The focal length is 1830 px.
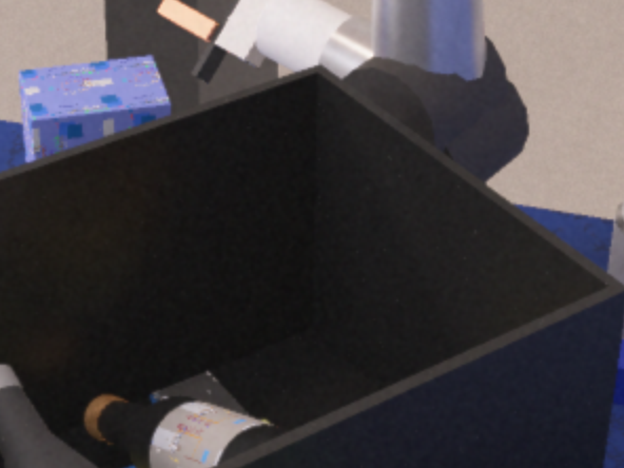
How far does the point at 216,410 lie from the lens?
1093 millimetres

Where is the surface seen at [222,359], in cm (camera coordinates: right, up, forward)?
(-6.3, -8.9, 130.4)

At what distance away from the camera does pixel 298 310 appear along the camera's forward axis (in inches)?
52.23

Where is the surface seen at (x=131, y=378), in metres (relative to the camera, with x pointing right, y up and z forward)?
(-0.123, -0.099, 1.259)

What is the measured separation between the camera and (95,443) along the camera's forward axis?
123.9cm

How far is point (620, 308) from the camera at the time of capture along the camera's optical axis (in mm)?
1035

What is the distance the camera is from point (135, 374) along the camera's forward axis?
126.0 cm

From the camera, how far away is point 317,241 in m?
1.29

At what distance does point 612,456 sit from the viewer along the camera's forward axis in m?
1.24

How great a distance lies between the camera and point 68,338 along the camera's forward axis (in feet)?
3.96

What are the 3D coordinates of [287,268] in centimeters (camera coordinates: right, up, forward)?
(-1.7, -2.5, 129.8)

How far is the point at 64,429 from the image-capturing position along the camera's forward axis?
1245 mm
